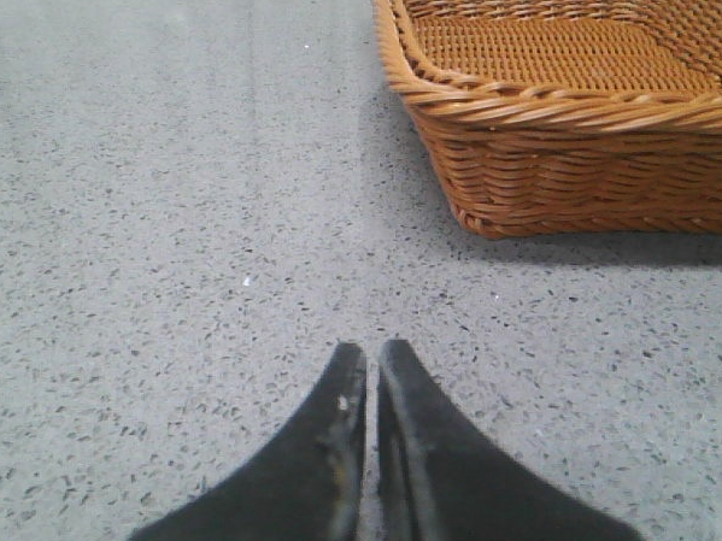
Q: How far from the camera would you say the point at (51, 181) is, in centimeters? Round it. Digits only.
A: 27
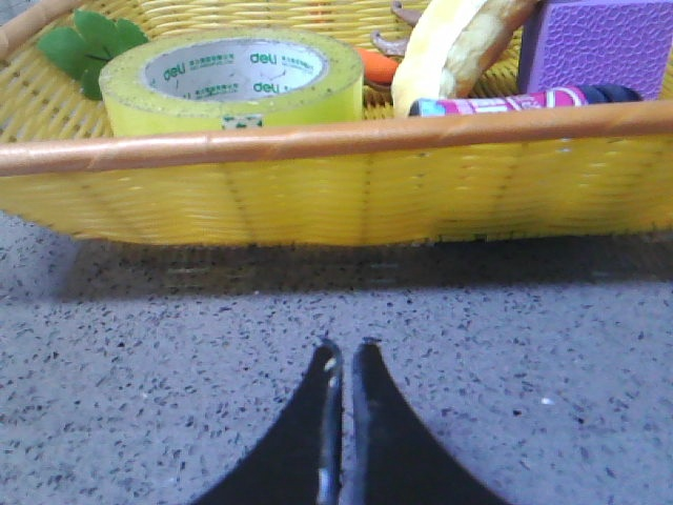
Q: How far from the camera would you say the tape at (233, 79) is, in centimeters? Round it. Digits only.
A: 27
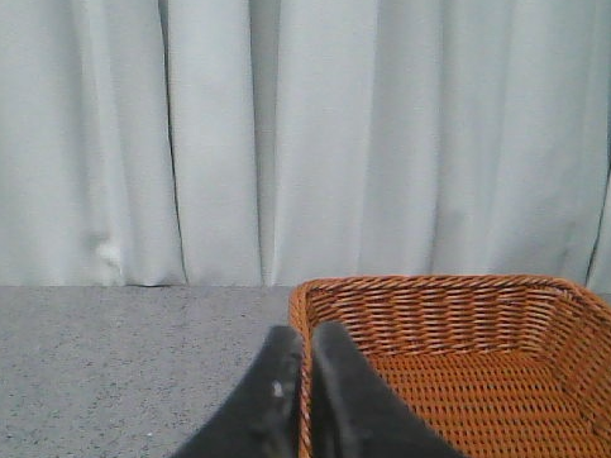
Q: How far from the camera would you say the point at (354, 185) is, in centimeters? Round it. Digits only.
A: 63
